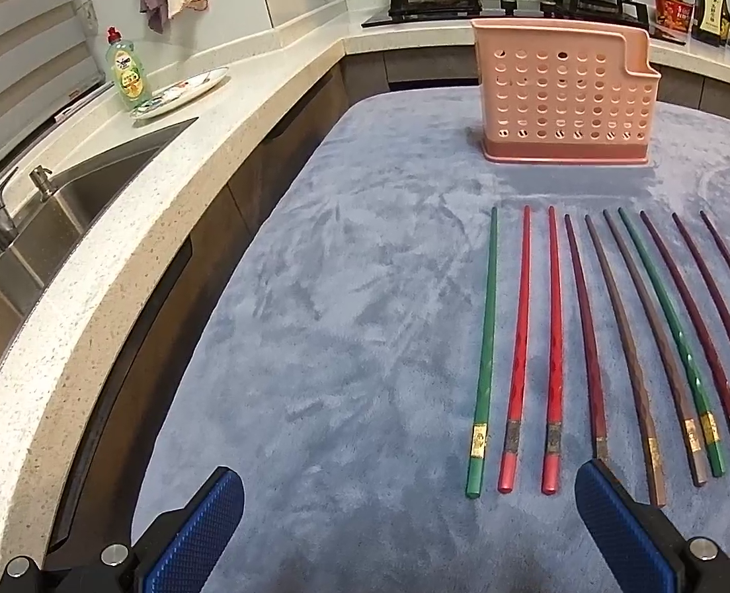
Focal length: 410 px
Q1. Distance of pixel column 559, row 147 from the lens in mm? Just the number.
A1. 358

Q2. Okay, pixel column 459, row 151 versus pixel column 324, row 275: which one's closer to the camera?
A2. pixel column 324, row 275

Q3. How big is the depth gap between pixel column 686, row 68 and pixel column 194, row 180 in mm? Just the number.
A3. 197

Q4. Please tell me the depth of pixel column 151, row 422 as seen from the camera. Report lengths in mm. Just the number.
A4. 304

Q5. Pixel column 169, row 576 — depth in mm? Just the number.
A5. 64

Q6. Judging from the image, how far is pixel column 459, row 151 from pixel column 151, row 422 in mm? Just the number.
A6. 402

